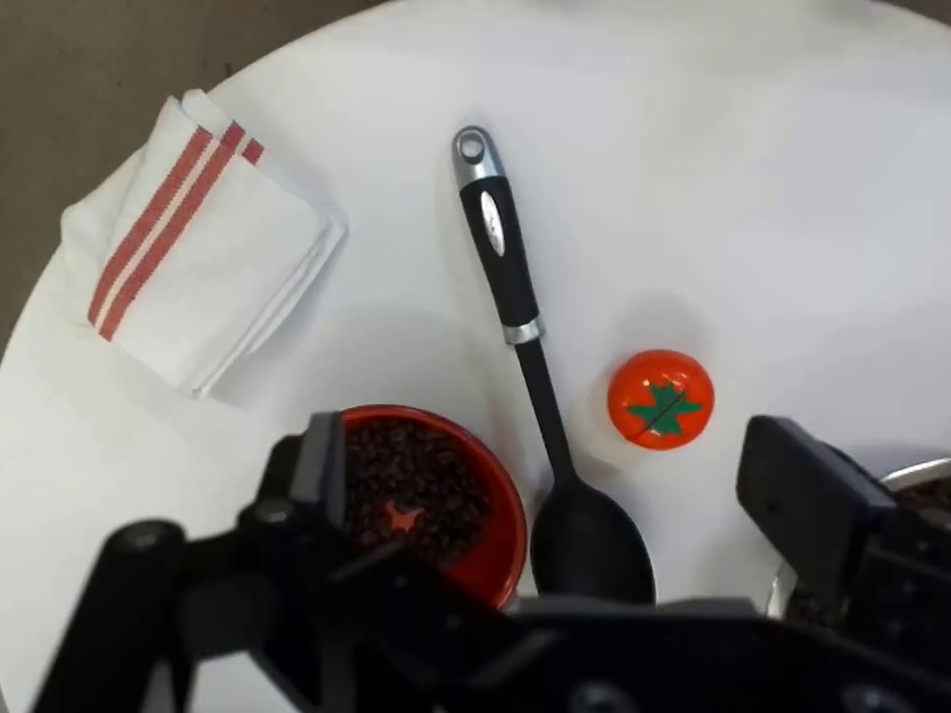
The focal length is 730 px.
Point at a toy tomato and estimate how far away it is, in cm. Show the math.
Location: (661, 399)
Edges: (607, 400), (713, 400)
Span in the image = 713 - 607 = 106 px
Real span ≈ 5.8 cm
Depth = focal length * real span / span in the image = 730 * 5.8 / 106 = 39.9 cm
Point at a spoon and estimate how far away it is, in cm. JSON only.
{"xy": [541, 406], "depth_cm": 44.2}
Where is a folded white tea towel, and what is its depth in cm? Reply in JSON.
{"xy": [224, 257], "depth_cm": 44.0}
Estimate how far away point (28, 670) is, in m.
0.608
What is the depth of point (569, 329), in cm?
45.6
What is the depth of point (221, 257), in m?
0.440
